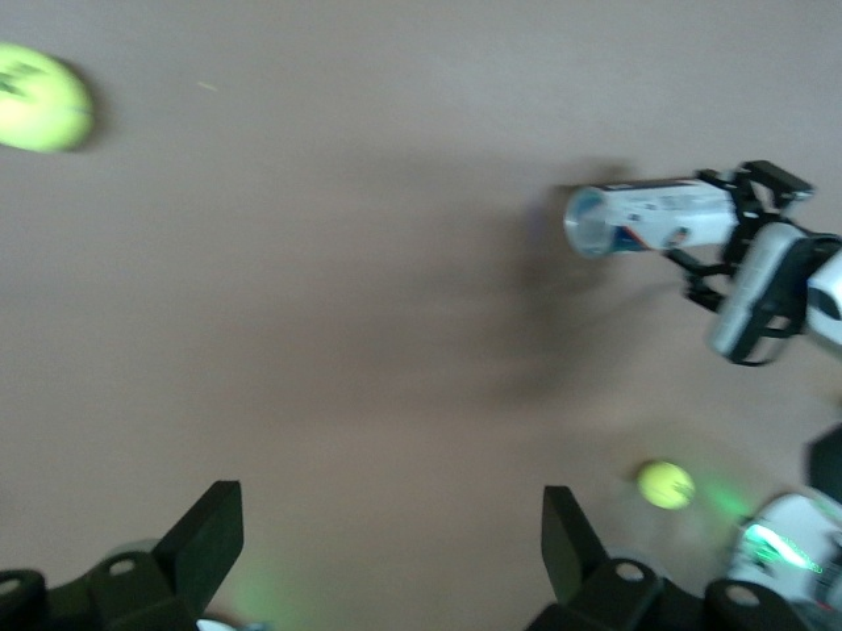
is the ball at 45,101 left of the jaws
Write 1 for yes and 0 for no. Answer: 1
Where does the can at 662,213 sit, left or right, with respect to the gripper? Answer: Confirmed: right.
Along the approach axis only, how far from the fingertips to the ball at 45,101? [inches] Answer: About 7.8 in.
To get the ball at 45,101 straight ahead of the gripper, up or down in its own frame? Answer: It's up.
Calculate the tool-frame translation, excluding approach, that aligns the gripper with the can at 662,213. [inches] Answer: Move 8.9 in to the right and 5.3 in up.
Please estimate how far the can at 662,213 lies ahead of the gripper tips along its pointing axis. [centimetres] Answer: 31.3 cm.
